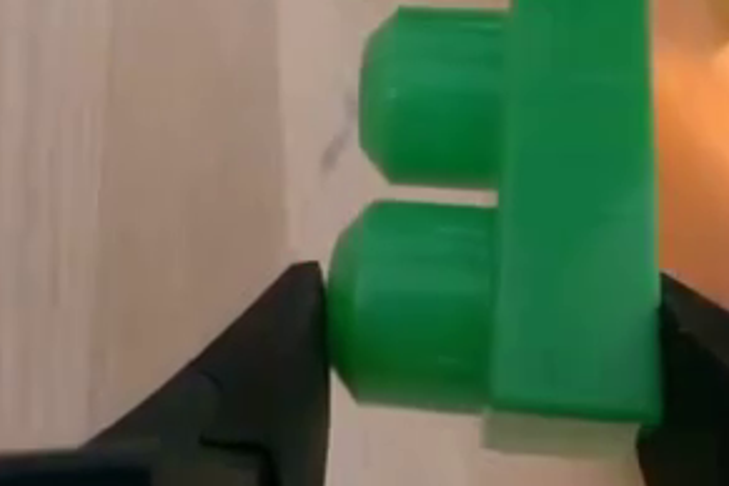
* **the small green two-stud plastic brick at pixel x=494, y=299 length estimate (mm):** 58
